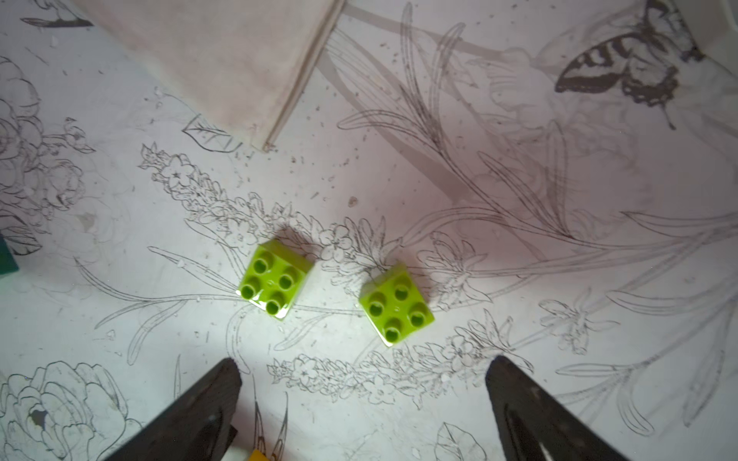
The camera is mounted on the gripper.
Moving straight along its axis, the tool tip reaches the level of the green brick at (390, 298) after 4.8 centimeters.
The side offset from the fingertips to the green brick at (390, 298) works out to 1.4 centimeters right.
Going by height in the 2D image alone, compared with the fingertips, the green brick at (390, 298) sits higher.
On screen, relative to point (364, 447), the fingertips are higher.
